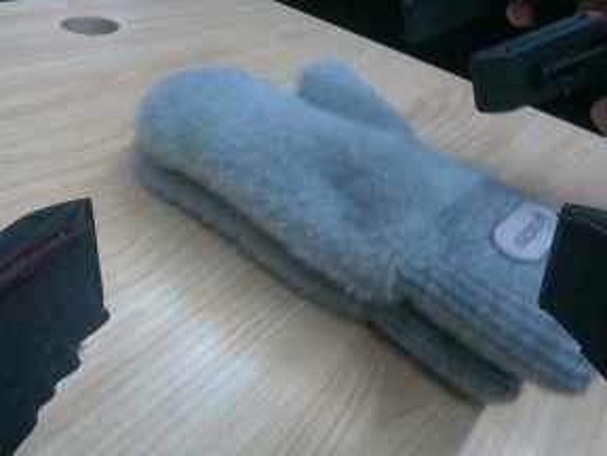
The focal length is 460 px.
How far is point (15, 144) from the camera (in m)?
0.26
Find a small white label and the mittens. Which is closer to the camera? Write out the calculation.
Small white label: at (525, 235), depth ≈ 16.3 cm
Mittens: at (327, 172), depth ≈ 18.4 cm
Comparison: 16.3 < 18.4
Closer to the camera: small white label
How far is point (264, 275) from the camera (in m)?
0.21
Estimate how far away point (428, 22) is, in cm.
22.8
